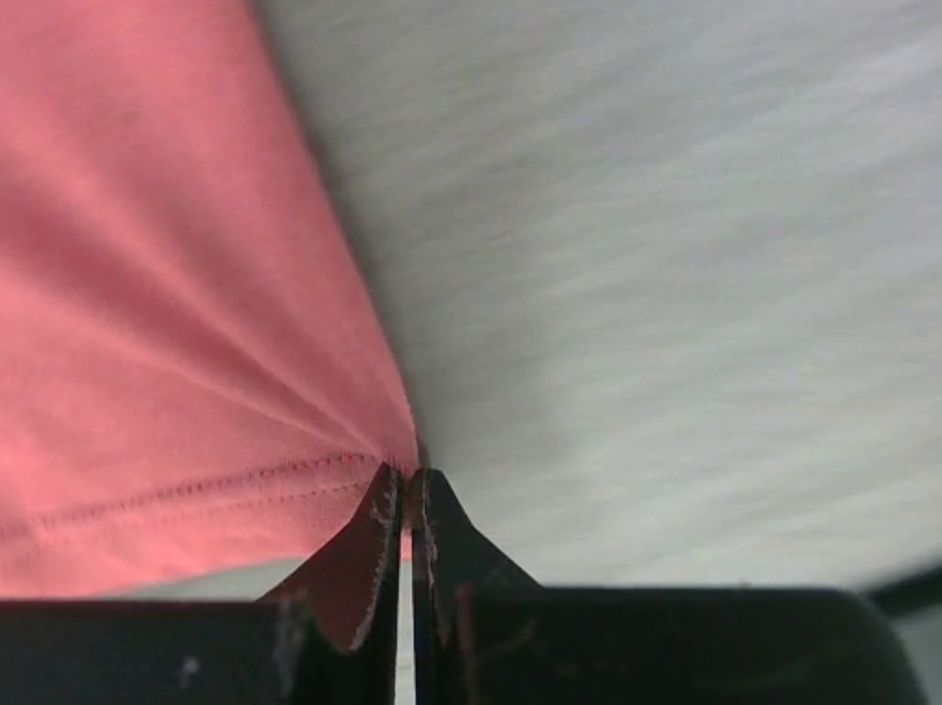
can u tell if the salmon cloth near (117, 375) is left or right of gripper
left
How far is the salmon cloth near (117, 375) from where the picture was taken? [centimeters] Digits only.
12.8
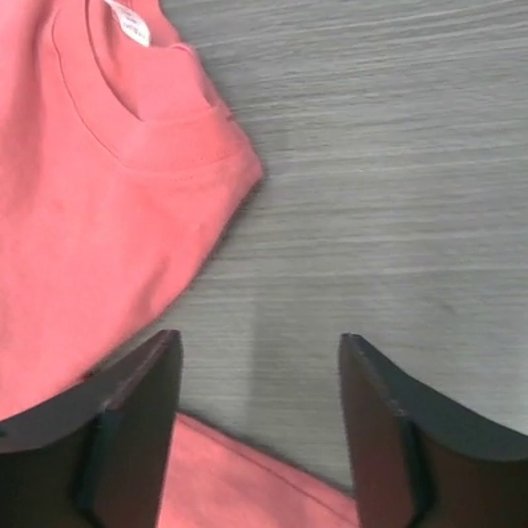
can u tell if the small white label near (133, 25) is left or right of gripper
left
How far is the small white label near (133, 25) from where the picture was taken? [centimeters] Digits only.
24.1
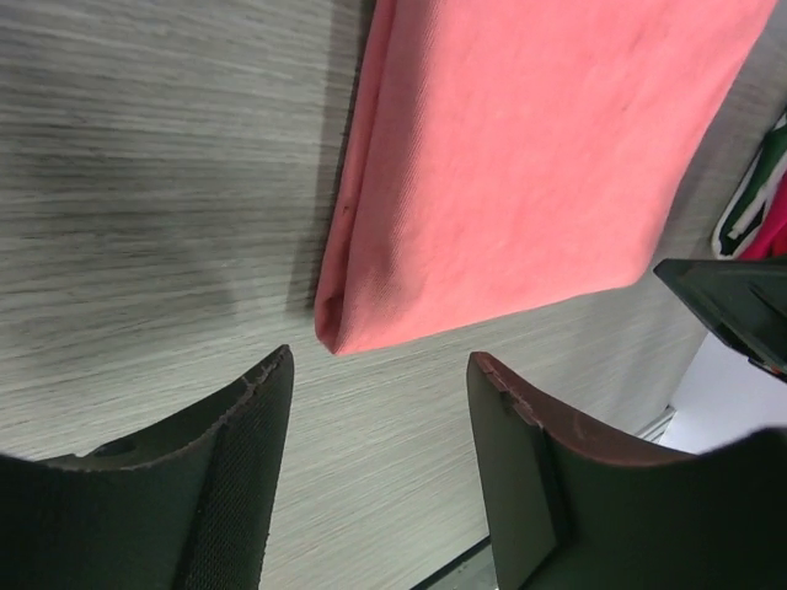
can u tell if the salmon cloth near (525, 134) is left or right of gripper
right
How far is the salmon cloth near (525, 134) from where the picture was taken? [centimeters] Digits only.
18.3
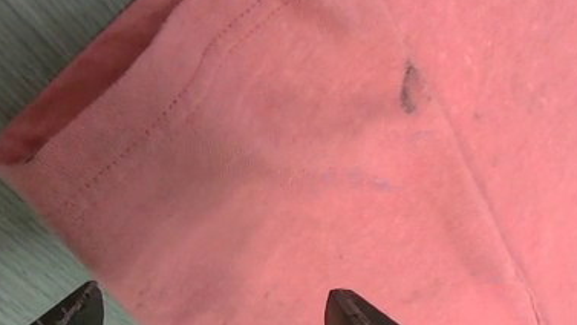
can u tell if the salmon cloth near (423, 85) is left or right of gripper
right
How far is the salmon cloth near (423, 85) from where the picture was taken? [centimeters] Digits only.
21.7
